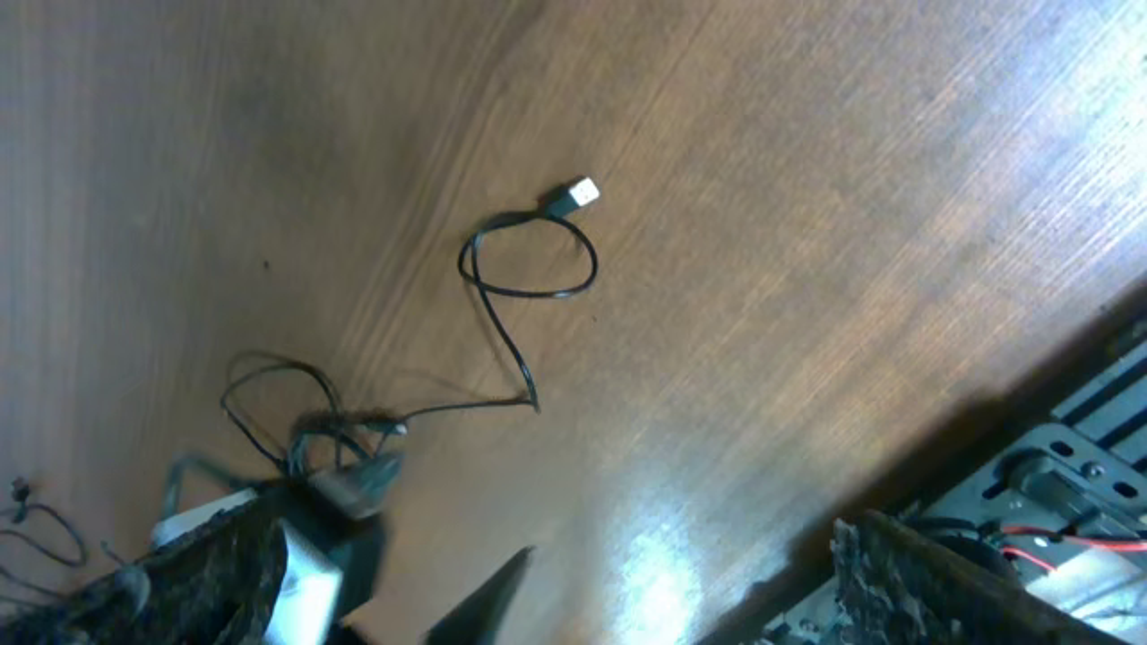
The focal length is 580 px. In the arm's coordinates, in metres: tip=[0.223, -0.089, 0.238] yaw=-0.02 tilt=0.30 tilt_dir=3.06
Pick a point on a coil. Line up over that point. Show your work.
Coil: at (343, 430)
Spot straight below the gripper: (708, 211)
Gap right in the image ≈ -0.268 m
Gap up in the image ≈ -0.197 m
Image right, in the arm's axes = (cos(yaw), sin(yaw)) = (cos(-0.02), sin(-0.02)) = (1.000, -0.020)
Image up, in the arm's axes = (-sin(yaw), cos(yaw)) = (0.020, 1.000)
Move = gap right × image right + gap up × image up = -0.268 × (1.000, -0.020) + (-0.197) × (0.020, 1.000) = (-0.272, -0.192) m
Goal = tip + move = (0.223, -0.089) + (-0.272, -0.192) = (-0.049, -0.281) m
Length of the move = √((-0.272)² + (-0.192)²) = 0.333 m
Lined up before the move (within 0.02 m)? 0.333 ≥ 0.02, so no
